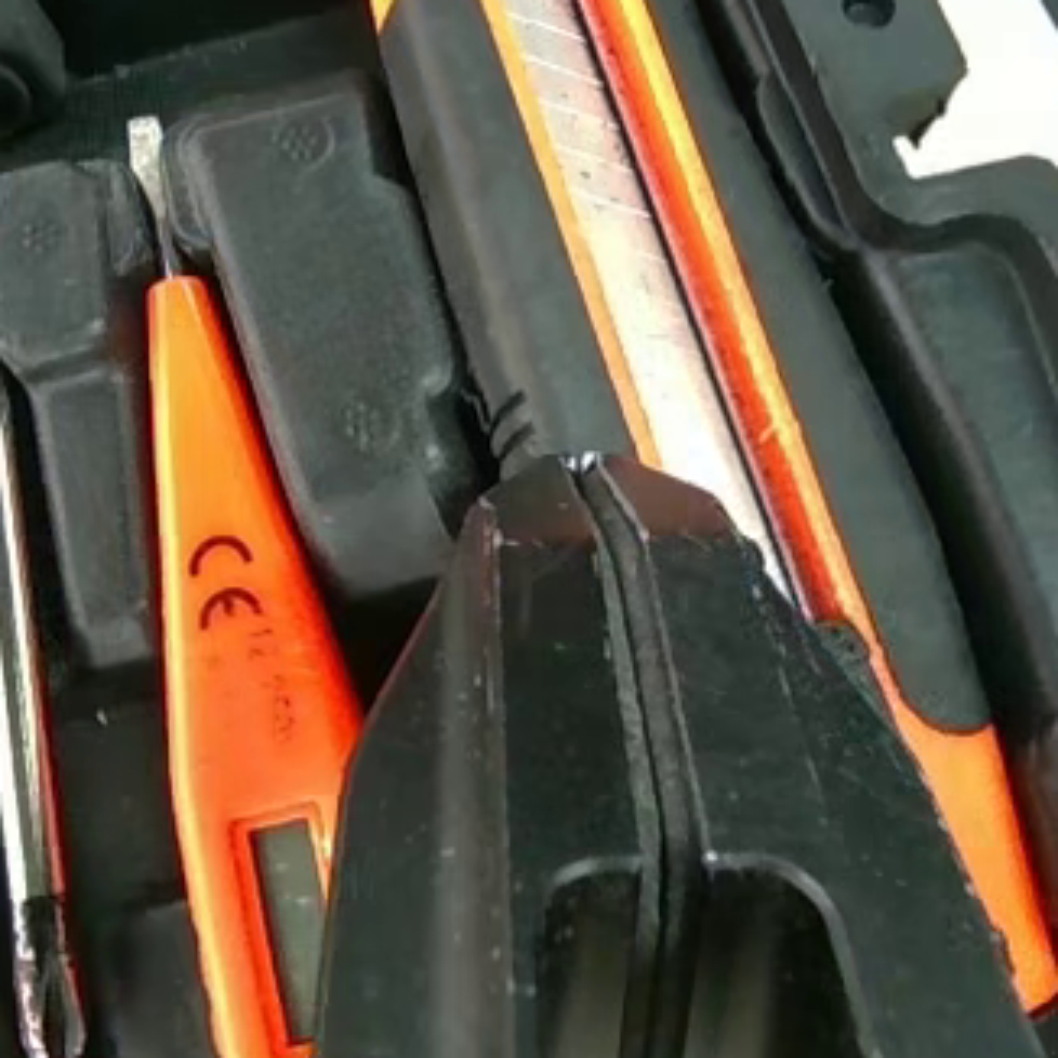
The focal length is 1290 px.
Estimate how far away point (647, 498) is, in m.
0.09
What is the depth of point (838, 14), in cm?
11.6
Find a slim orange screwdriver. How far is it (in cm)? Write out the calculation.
Location: (261, 705)
Edges: (165, 644), (333, 634)
Span in pixels = √((333 − 165)² + (644 − 634)²) = 168 px
True span ≈ 1.4 cm
Depth = focal length × true span ÷ span in pixels = 1290 × 1.4 ÷ 168 = 10.7 cm
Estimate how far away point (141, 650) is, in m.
0.12
